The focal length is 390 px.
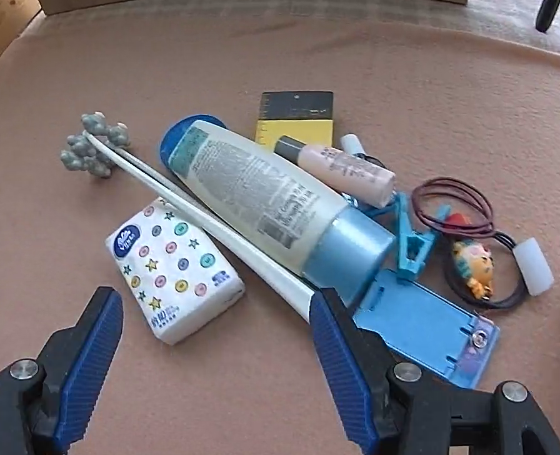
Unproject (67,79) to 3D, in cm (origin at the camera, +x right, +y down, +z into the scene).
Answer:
(-22.0, -15.5, 33.9)

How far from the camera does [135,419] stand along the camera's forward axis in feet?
0.634

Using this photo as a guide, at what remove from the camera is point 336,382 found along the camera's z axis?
0.302ft

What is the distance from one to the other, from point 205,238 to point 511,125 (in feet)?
0.733

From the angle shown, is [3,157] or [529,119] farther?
[3,157]

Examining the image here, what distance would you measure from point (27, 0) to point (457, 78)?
0.591 metres

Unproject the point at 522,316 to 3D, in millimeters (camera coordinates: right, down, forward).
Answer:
(140, 52, 185)

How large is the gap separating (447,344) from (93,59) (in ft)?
1.324

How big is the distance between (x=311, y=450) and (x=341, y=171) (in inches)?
5.78

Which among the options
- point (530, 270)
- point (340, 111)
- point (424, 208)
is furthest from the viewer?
point (340, 111)

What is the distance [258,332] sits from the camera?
0.208 m

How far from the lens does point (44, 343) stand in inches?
8.66

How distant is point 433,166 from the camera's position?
0.232 m

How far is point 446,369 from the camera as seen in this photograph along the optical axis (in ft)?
0.584

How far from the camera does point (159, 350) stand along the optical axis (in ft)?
0.688

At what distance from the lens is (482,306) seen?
187 millimetres

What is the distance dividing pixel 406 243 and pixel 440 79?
147 mm

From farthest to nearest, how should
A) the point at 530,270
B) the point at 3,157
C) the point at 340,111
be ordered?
the point at 3,157 > the point at 340,111 > the point at 530,270

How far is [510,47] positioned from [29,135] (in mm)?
453

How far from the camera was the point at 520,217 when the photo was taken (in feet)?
0.683

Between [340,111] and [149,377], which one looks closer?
[149,377]

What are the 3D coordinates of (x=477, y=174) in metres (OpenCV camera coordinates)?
(0.129, -0.031, 0.225)
